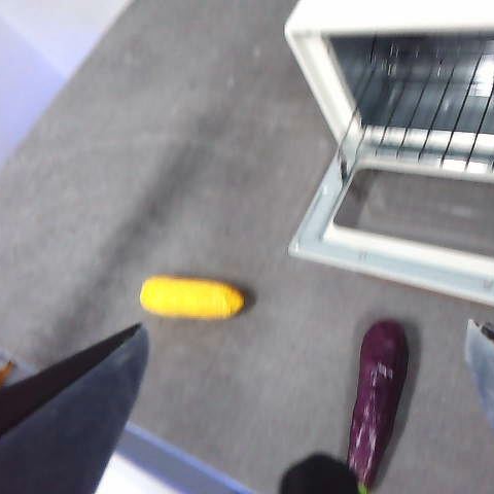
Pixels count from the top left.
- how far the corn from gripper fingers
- 399 millimetres.
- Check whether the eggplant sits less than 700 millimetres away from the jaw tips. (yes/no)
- Yes.
